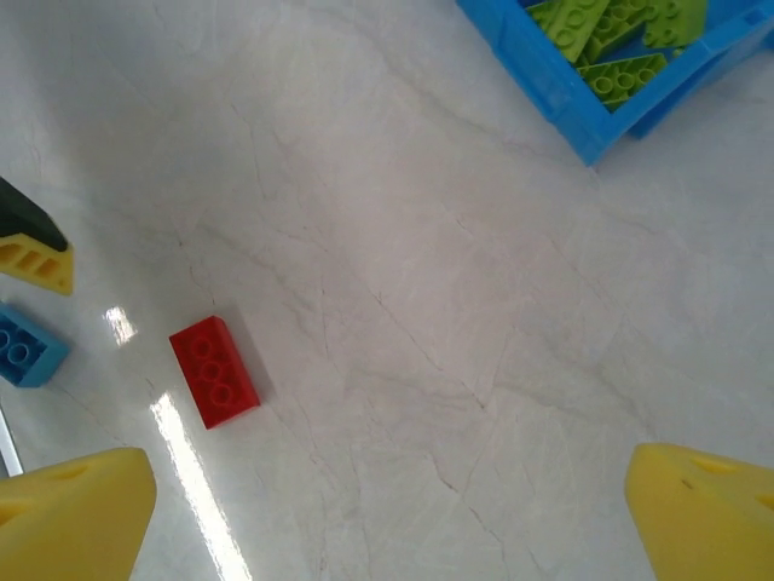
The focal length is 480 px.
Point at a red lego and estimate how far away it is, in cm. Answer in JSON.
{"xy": [219, 381], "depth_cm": 29.6}
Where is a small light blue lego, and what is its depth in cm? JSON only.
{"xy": [33, 354], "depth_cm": 30.1}
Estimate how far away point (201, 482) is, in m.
0.301
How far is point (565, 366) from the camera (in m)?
0.315
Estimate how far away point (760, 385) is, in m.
0.311
